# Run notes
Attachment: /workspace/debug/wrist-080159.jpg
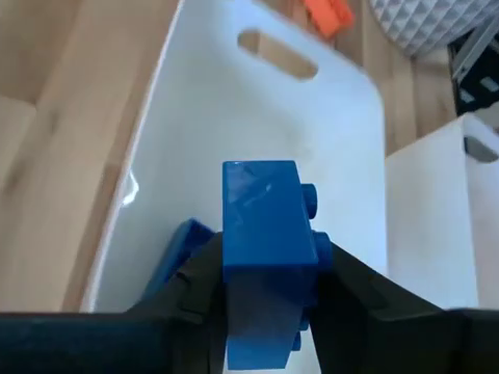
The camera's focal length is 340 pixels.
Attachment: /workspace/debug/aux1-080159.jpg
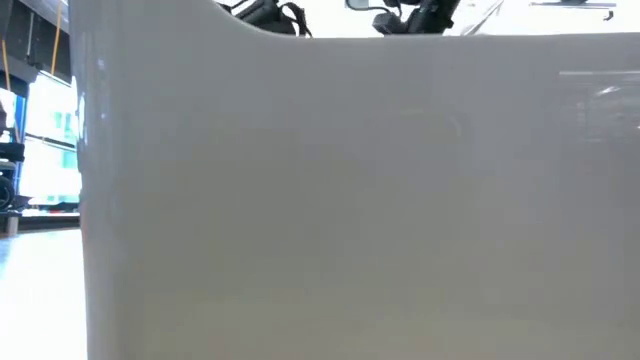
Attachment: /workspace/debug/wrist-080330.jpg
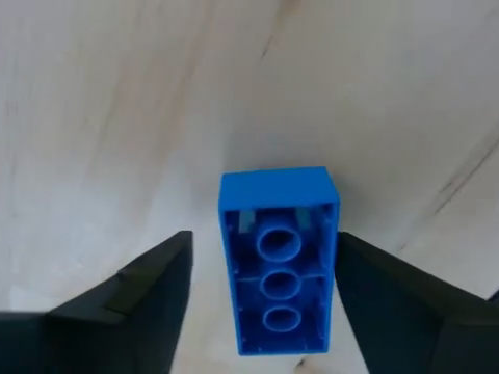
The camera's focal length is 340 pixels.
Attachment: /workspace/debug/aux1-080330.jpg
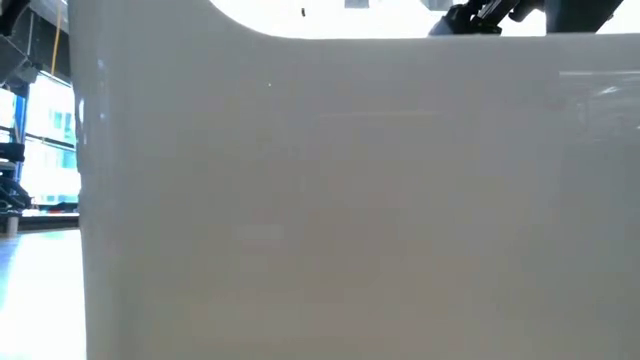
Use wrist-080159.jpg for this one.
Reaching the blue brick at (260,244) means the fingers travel 0 centimeters to the left, 2 centimeters up and 3 centimeters back.
